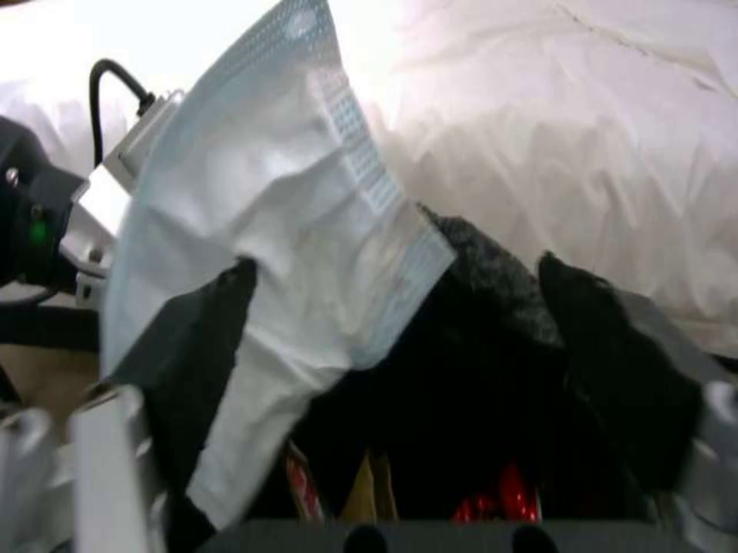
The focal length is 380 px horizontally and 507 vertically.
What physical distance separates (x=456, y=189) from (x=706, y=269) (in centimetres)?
31.7

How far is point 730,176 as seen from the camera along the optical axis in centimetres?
43.9

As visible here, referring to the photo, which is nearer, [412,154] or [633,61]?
[412,154]

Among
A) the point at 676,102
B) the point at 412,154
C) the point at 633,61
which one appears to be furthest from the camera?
the point at 633,61

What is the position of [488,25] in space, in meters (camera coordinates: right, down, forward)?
(0.268, -0.418, 0.838)

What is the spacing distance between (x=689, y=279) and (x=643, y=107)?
0.588 ft

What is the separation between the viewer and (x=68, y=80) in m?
0.457

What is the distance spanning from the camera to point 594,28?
0.885 metres

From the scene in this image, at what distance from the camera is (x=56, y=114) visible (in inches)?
17.40

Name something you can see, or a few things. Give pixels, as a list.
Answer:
- white tissue [284,230]

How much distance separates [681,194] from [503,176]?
211 mm

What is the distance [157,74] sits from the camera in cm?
46.6

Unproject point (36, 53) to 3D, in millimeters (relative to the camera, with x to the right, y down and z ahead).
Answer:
(-427, -213, 482)

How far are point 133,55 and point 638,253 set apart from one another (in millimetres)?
672

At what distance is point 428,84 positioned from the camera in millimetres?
501

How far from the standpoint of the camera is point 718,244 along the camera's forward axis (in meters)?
0.447

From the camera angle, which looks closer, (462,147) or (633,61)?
(462,147)

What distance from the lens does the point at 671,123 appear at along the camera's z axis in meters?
0.468
